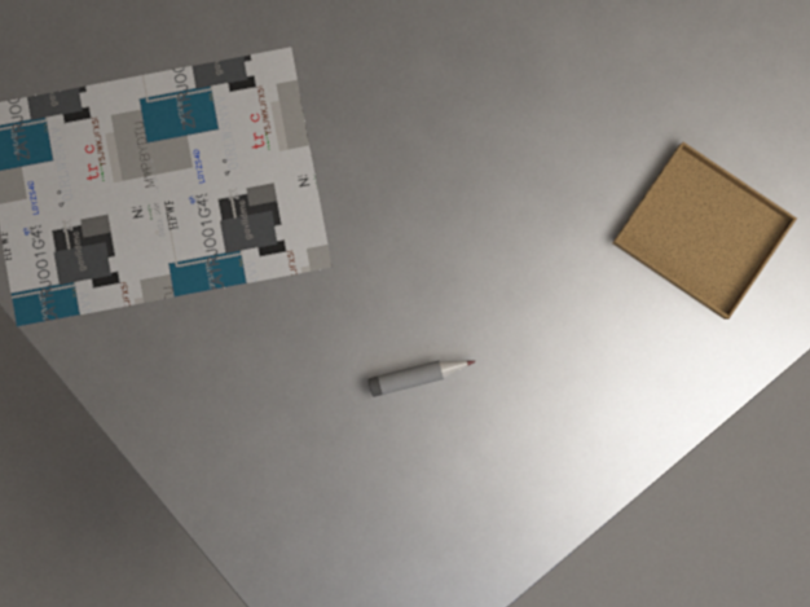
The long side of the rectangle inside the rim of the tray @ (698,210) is 120 mm.
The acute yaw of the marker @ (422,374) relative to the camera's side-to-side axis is 14°.
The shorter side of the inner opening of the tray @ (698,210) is 107 mm.
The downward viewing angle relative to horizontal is 87°.
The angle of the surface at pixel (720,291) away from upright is 90°.
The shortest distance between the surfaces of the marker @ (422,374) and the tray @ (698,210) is 166 mm.
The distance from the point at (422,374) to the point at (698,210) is 296 mm.
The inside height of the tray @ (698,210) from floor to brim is 13 mm.
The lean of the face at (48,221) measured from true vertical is 90°.
